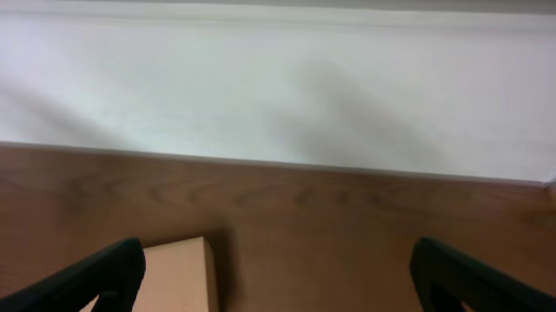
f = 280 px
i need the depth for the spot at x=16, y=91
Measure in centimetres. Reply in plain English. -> Relative to the camera, the spot at x=16, y=91 sits at a depth of 57.4cm.
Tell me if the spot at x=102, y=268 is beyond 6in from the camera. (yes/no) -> No
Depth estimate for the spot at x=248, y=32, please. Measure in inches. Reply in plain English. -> The camera is separated from the spot at x=248, y=32 by 16.4in.
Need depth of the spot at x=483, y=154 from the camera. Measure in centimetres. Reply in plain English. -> The spot at x=483, y=154 has a depth from the camera of 58.9cm.
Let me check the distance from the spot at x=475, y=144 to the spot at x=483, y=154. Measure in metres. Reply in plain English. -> The direct distance between the spot at x=475, y=144 and the spot at x=483, y=154 works out to 0.048m.
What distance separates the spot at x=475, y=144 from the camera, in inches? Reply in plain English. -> The depth of the spot at x=475, y=144 is 22.2in.
